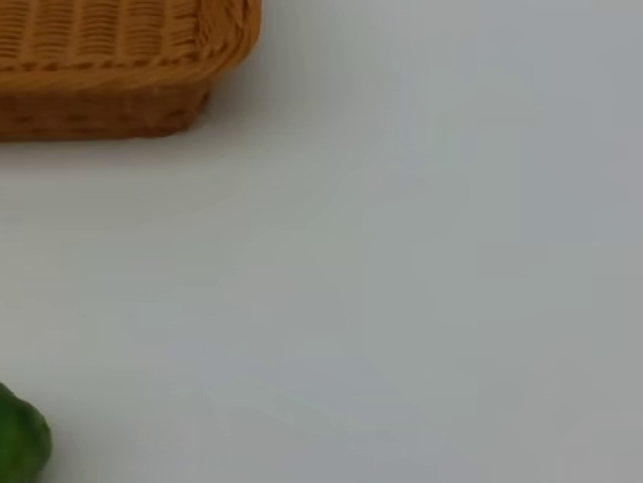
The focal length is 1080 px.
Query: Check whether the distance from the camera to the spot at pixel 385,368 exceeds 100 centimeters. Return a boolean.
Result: false
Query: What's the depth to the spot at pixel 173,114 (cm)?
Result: 53.2
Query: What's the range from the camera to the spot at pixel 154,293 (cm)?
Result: 48.2
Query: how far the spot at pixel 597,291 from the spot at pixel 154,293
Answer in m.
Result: 0.196
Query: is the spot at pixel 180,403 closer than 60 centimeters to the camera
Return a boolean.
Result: true
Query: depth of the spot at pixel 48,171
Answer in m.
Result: 0.530
